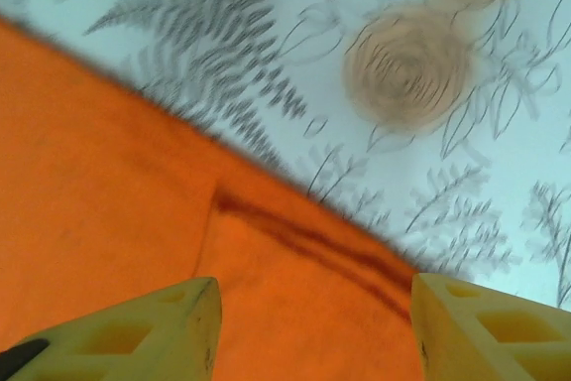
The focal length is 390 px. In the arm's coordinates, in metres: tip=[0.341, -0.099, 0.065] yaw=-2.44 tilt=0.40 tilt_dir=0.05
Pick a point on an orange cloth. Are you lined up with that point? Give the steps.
Orange cloth: at (117, 204)
Going straight down, the gripper lands at: (359, 214)
Error right in the picture ≈ -0.110 m
Error up in the picture ≈ -0.006 m, ignoring height (the point only appears above the landing spot because of the viewpoint)
Picture right, in the arm's axes = (cos(yaw), sin(yaw)) = (cos(-2.44), sin(-2.44)) = (-0.764, -0.645)
Picture up, in the arm's axes = (-sin(yaw), cos(yaw)) = (0.645, -0.764)
Move = error right × picture right + error up × picture up = -0.110 × (-0.764, -0.645) + (-0.006) × (0.645, -0.764) = (0.080, 0.076) m
New position = tip + move = (0.341, -0.099) + (0.080, 0.076) = (0.421, -0.023) m
Distance to move = √(0.080² + 0.076²) = 0.110 m
Lined up (within 0.02 m)? 0.110 ≥ 0.02, so no
